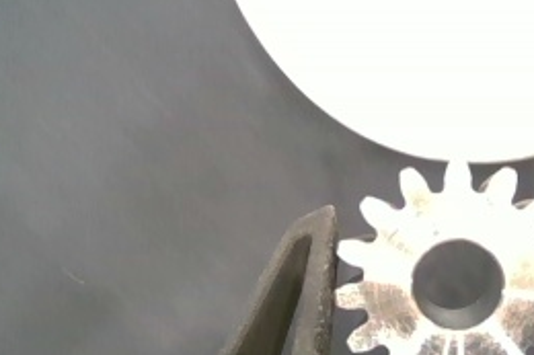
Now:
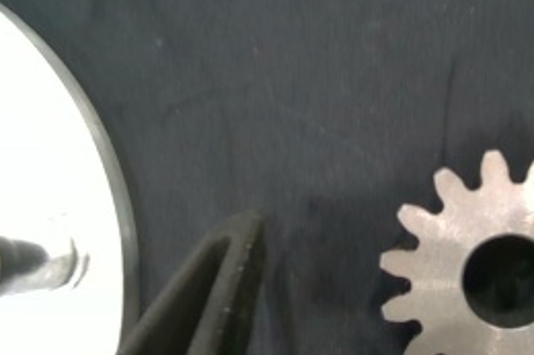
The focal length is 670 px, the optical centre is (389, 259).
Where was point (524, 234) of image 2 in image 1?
moved
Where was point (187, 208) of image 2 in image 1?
out of view
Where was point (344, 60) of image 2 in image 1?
out of view
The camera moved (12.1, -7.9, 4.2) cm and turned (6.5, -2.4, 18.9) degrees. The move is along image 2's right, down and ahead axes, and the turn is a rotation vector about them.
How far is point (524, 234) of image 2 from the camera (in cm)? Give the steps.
Same point in image 1: it moved, so can't triangulate
Depth ≈ 11.4 cm
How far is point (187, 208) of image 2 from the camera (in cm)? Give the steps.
Same point in image 1: out of view, so can't triangulate
Depth ≈ 13.7 cm
